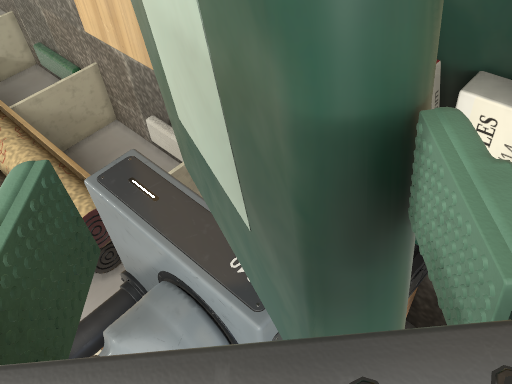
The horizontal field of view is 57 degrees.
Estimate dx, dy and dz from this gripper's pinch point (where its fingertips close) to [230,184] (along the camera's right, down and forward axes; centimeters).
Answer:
(-0.8, -0.3, 9.6)

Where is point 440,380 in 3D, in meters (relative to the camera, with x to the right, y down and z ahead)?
(0.023, 0.024, 0.059)

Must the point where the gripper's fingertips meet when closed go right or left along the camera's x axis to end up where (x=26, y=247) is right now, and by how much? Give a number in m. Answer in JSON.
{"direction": "left", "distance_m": 0.049}

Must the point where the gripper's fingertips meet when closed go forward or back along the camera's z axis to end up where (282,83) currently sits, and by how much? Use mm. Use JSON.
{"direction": "back", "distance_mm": 18}

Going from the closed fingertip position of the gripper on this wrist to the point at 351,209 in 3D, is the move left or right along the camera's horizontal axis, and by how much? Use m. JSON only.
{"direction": "right", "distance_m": 0.031}

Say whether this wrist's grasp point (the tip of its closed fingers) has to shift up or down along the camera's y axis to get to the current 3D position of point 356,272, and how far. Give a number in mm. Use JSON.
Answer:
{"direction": "down", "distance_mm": 27}

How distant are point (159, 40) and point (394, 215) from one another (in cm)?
17.8

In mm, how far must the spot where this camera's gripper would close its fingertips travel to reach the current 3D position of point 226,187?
112

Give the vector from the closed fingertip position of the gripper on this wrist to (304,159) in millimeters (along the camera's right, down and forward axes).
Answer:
(17, -8, -7)

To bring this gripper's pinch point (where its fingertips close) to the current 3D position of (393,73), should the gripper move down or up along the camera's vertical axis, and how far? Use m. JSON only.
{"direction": "up", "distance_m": 0.026}

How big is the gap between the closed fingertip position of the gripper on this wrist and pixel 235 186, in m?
0.086

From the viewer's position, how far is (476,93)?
0.270 meters

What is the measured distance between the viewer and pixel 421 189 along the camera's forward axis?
0.118 metres

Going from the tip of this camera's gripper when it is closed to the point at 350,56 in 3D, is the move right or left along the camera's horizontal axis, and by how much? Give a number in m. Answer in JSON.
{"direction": "right", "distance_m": 0.025}

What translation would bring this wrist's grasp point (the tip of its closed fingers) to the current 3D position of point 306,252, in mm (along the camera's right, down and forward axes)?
(21, 21, 23)

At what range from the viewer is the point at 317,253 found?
14.9 cm

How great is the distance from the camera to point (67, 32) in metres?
2.661

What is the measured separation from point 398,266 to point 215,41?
9.6 cm

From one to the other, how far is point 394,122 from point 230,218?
17.2 cm

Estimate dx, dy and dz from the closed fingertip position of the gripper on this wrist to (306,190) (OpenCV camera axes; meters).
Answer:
(0.019, 0.000, 0.001)
